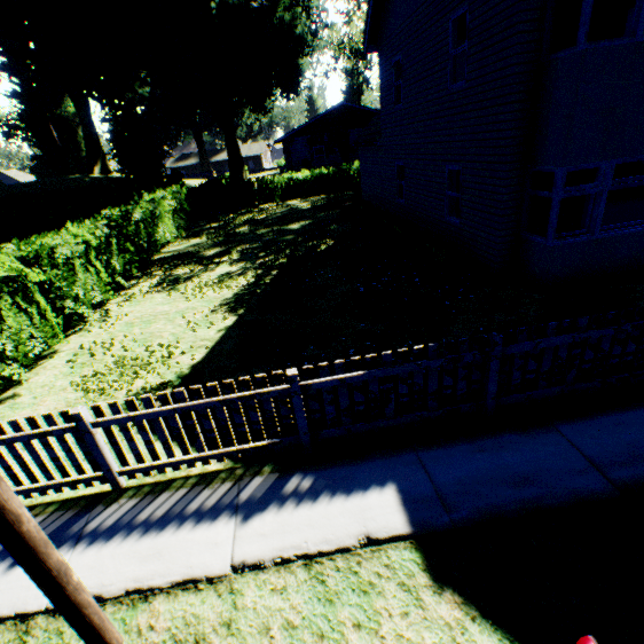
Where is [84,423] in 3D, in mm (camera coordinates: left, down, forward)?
(2759, 1184, 4172)

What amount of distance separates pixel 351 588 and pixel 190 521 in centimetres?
192

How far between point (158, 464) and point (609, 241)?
1000 centimetres

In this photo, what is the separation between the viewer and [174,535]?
152 inches

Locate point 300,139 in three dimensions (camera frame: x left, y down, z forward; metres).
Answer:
(1.95, -16.44, 33.96)

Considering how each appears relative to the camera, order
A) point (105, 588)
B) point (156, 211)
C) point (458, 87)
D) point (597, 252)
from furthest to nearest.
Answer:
point (156, 211)
point (458, 87)
point (597, 252)
point (105, 588)

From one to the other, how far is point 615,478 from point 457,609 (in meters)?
2.30

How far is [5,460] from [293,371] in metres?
3.69

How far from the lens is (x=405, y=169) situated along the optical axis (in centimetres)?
1496

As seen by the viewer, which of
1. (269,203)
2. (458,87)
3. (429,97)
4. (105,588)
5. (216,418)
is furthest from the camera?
(269,203)

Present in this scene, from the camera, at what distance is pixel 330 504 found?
13.0 feet

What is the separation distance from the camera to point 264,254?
14.8m

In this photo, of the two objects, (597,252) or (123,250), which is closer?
(597,252)

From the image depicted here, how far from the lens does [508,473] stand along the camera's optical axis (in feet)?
13.3

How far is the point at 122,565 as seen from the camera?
143 inches

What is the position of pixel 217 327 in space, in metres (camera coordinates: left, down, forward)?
(2.59, 0.15, 9.02)

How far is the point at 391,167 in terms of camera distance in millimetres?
16645

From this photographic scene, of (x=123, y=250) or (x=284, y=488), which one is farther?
(x=123, y=250)

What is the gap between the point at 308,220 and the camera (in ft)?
67.9

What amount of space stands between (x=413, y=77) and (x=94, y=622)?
15.4m

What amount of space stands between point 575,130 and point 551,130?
526mm

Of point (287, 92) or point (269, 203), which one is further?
point (287, 92)

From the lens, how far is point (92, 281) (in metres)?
10.6
